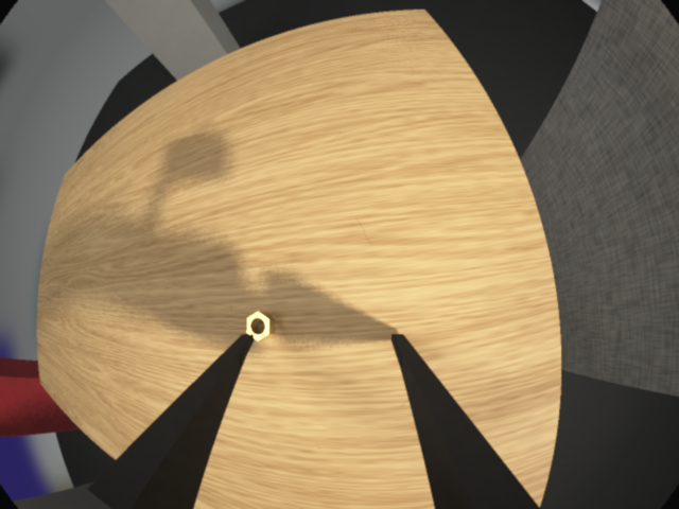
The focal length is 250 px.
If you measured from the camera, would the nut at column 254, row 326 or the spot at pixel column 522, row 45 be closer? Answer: The nut at column 254, row 326
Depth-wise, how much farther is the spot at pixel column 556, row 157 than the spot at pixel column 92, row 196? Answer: Approx. 128mm
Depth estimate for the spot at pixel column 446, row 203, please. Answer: Approx. 149mm
